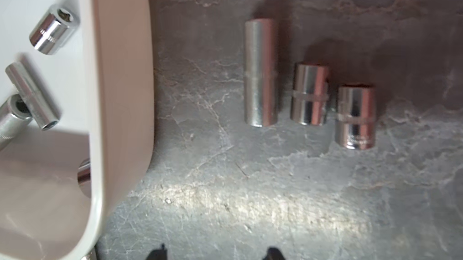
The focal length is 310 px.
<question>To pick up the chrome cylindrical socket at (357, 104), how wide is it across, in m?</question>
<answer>0.016 m.</answer>
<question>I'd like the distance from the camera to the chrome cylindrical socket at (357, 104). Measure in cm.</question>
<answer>13.1 cm.</answer>
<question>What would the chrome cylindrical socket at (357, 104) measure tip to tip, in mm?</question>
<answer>27 mm.</answer>
